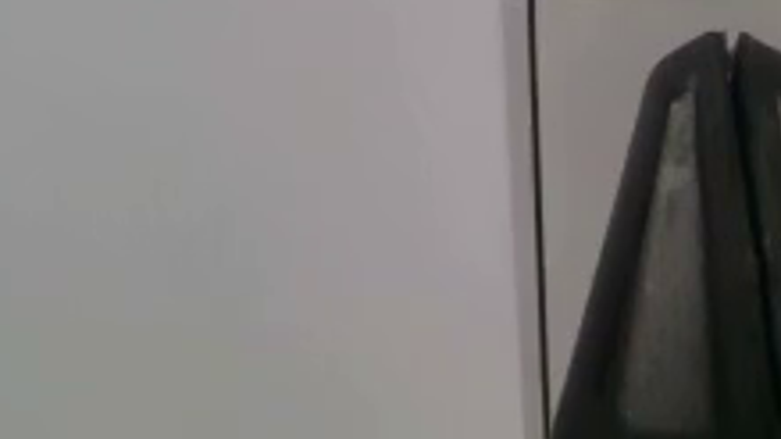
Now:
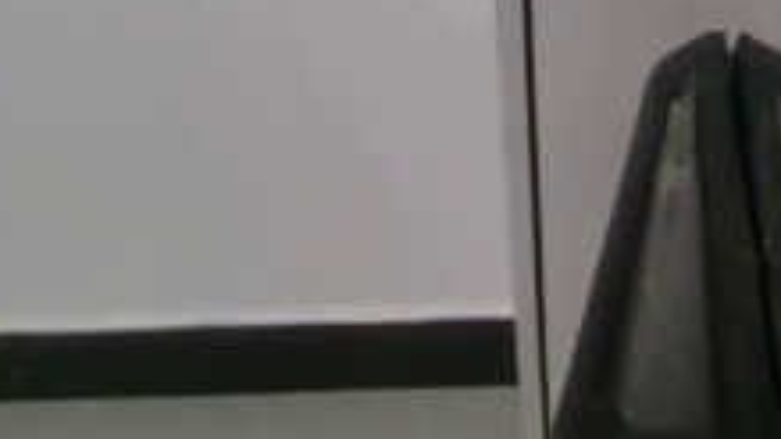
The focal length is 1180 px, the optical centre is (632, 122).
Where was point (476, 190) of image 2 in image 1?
[493, 400]
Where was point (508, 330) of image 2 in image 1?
out of view
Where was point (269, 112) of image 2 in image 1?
[319, 347]
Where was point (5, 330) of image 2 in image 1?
out of view
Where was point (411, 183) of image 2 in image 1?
[439, 396]
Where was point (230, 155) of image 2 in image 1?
[285, 378]
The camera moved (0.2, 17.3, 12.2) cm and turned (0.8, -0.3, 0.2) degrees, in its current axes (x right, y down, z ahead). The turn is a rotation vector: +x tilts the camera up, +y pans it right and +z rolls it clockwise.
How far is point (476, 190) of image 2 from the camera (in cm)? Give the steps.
In image 1: (493, 400)
Lens distortion: small
Without the rotation = (493, 400) rotated by (-0.8, 0.3, -0.2) degrees = (500, 418)
Disparity in y = 418 - 190 = 228 px
Pixels from centre = 418 - 122 = 296 px
Depth = (focal length · move down - pixels from centre · move ahead) / disparity = (1180 · 17.3 - 296 · 12.2) / 228 = (20414 - 3611.2) / 228 = 16802.8 / 228 = 73.7 cm
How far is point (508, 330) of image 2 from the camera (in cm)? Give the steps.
In image 1: out of view, so can't triangulate
Depth ≈ 79.6 cm
